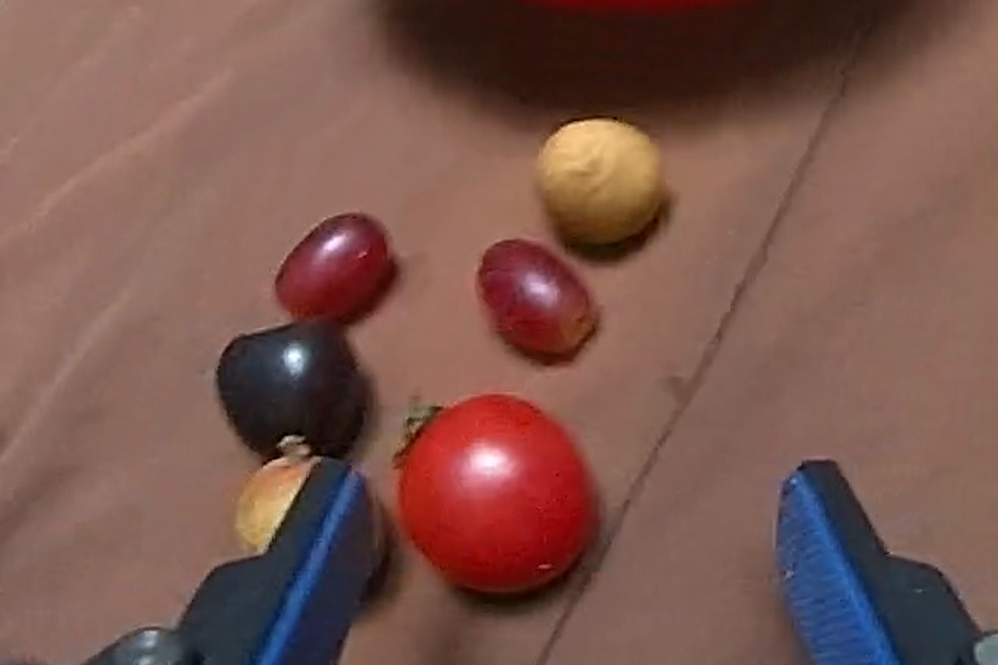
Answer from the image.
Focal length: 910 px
Prompt: If this photo were turned upside down, would the dark plum show up to the right or left of the red tomato at <496, 492>?
Response: right

Prompt: Which direction word would mislead someone about where the dark plum is relative to the red tomato at <496, 492>, right or left?
Response: right

Prompt: Viewed upside down, would the red tomato at <496, 492> look higher in the photo than the dark plum?
Response: yes

